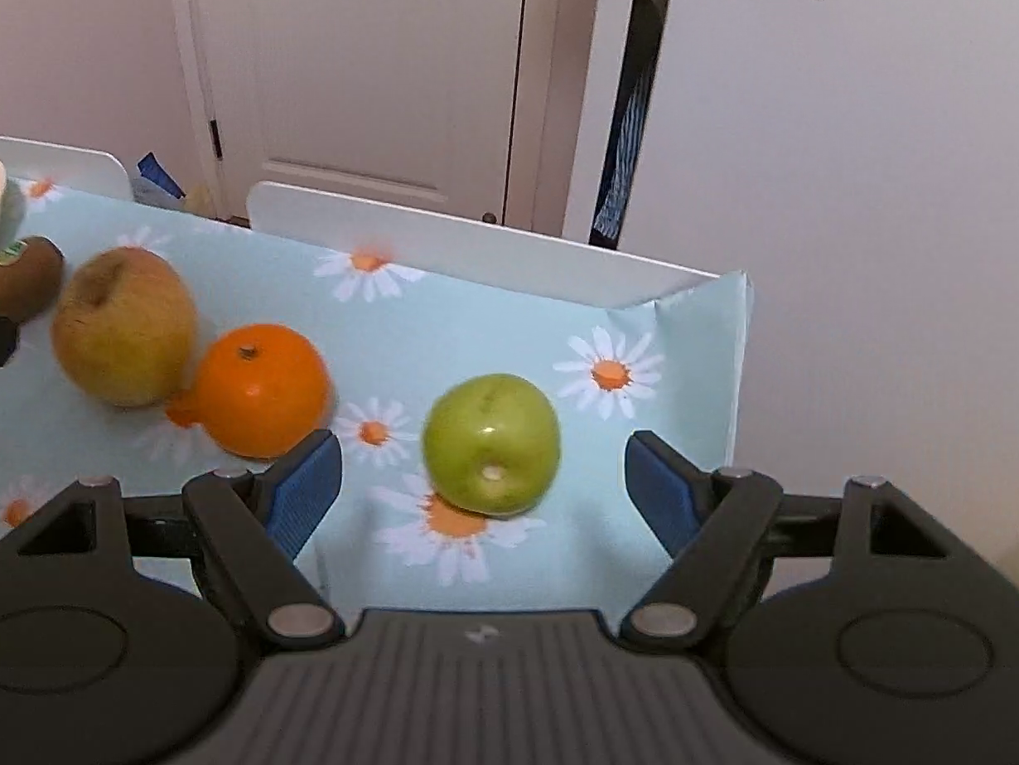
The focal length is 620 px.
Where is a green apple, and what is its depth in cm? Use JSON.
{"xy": [492, 434], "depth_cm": 21.2}
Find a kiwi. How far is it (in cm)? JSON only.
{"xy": [22, 281], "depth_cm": 27.9}
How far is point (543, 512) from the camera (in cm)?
23.6
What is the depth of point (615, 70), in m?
0.315
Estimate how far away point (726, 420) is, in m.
0.217
